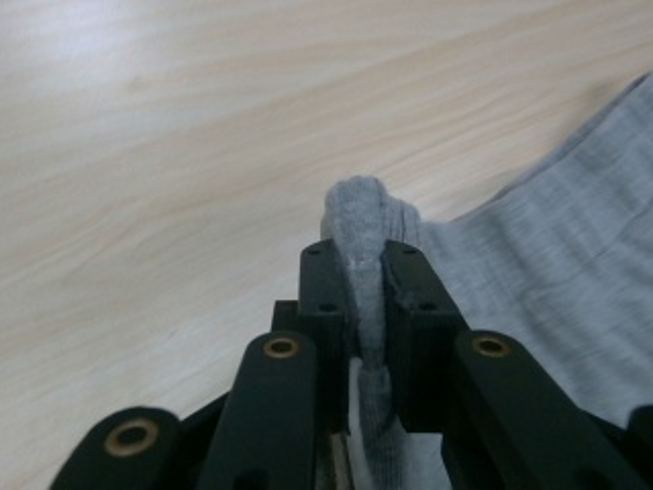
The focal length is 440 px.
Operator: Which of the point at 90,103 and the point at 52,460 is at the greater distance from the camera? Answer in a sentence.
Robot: The more distant is the point at 90,103.
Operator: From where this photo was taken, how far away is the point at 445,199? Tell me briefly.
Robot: Approximately 21.4 cm.
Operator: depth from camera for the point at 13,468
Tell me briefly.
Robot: Approximately 15.0 cm.
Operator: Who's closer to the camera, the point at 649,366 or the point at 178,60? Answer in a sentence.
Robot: Pretty sure it's the point at 649,366.
